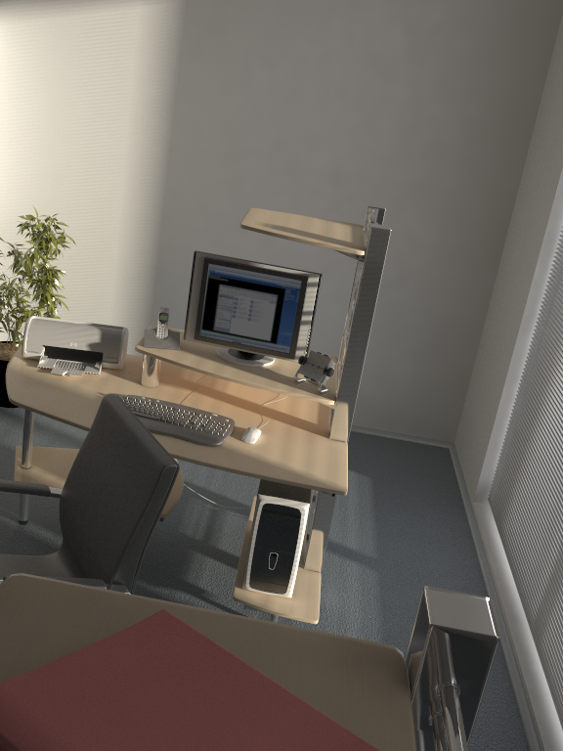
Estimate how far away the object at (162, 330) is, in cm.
362.2
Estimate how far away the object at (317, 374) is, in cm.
338.9
